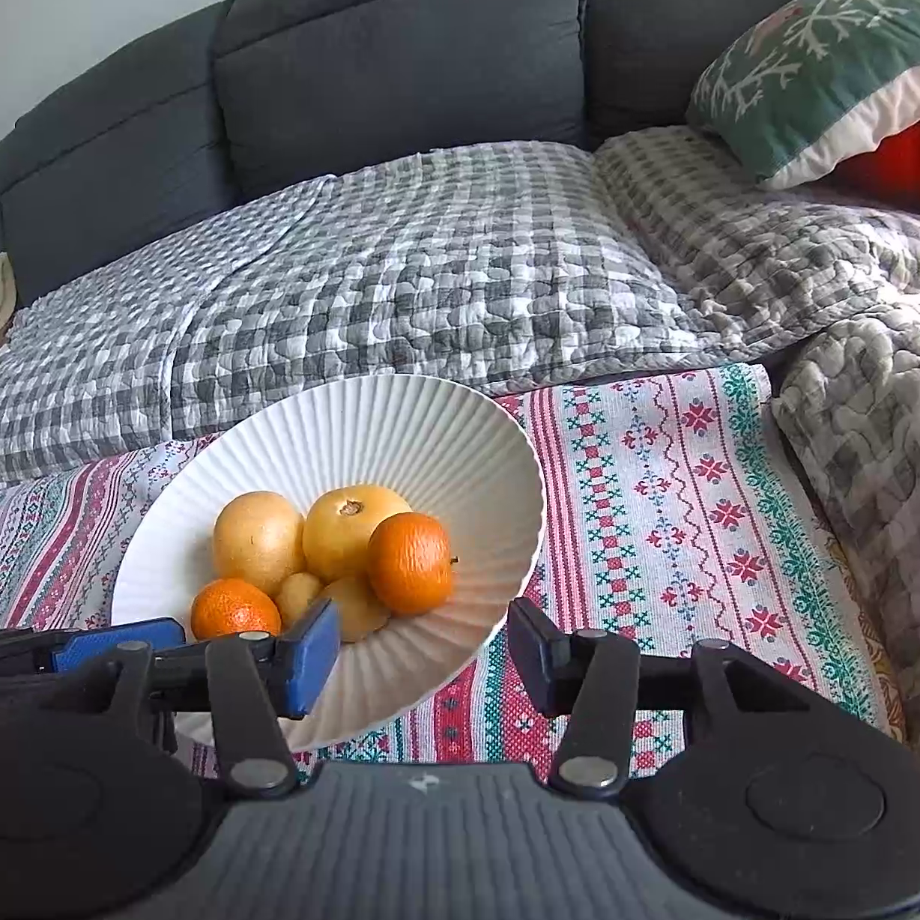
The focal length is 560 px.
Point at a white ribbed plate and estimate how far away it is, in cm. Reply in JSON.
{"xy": [428, 440], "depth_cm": 27.9}
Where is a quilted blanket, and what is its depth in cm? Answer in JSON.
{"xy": [491, 267], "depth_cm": 34.1}
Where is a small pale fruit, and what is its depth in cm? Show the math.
Pixel: (258, 527)
Edge pixels: (216, 521), (304, 558)
Apparent size = √((304 - 216)² + (558 - 521)²) = 95 px
Physical size ≈ 4.3 cm
Depth = focal length · physical size / apparent size = 560 · 4.3 / 95 = 25.3 cm
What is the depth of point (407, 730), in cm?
19.6
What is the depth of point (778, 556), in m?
0.200
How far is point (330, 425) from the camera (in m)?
0.309
